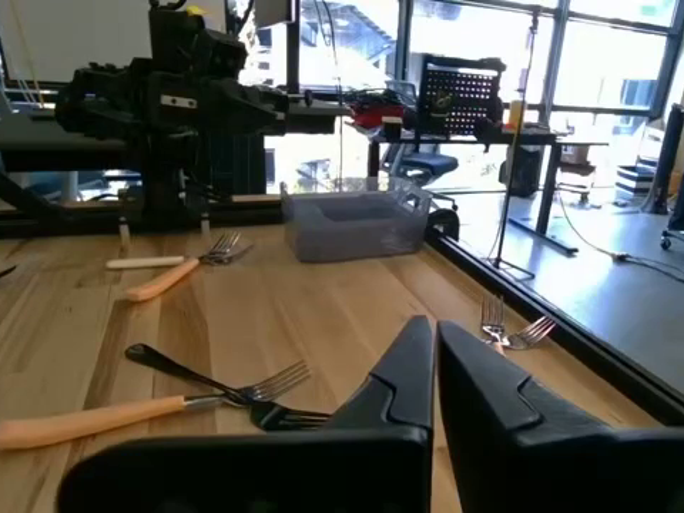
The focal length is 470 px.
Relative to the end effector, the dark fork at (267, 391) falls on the left.
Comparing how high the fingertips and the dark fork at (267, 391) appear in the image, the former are higher.
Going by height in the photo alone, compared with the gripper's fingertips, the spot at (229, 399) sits lower.
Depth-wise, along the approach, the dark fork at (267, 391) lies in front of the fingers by 0.206 m.
